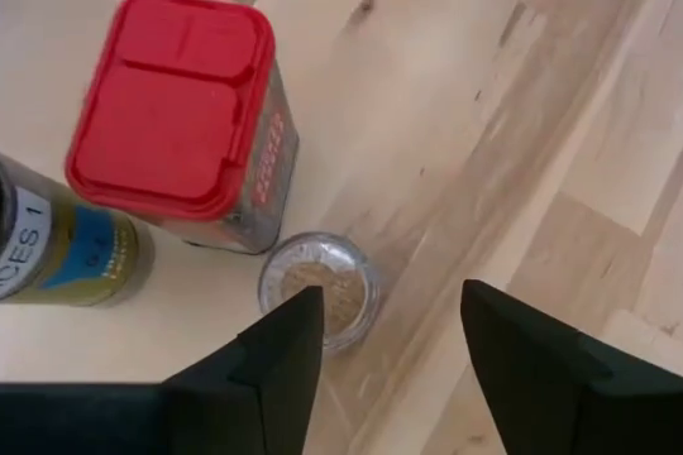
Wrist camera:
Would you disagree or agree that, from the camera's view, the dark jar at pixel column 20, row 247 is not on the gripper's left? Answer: disagree
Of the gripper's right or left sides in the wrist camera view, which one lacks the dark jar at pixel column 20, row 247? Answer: right
